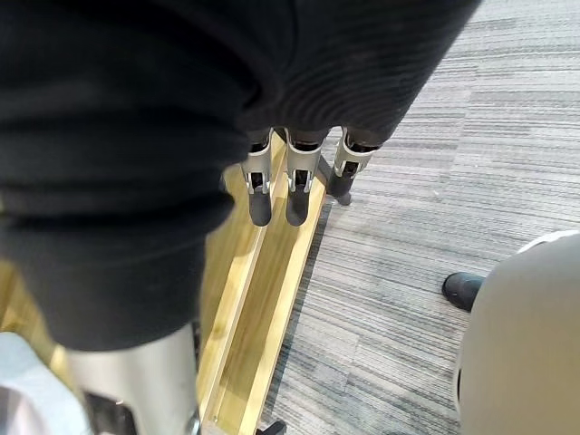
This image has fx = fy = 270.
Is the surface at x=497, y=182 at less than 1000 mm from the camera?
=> Yes.
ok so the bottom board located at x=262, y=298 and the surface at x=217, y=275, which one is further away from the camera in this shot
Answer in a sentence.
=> Comparing the surface at x=217, y=275 and the bottom board located at x=262, y=298, the more distant object is the bottom board located at x=262, y=298.
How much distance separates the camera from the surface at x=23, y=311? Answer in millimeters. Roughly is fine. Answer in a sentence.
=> The surface at x=23, y=311 is at a depth of 317 mm.
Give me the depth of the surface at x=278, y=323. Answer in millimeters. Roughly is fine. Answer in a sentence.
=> The distance between the lens and the surface at x=278, y=323 is 524 mm.
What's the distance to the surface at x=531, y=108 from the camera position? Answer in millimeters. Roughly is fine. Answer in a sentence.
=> Judging by eye, the surface at x=531, y=108 is 473 mm from the camera.
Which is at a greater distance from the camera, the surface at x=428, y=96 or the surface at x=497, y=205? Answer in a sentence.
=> For the surface at x=428, y=96 versus the surface at x=497, y=205, the deeper object is the surface at x=428, y=96.
